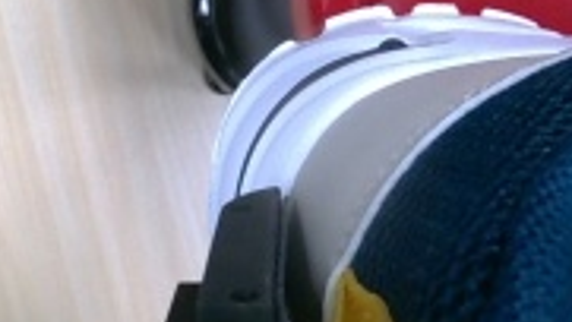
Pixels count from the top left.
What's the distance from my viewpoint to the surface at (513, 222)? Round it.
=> Approximately 7 cm.
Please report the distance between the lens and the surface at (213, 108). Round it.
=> Approximately 50 cm.
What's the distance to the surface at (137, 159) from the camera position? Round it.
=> Approximately 49 cm.
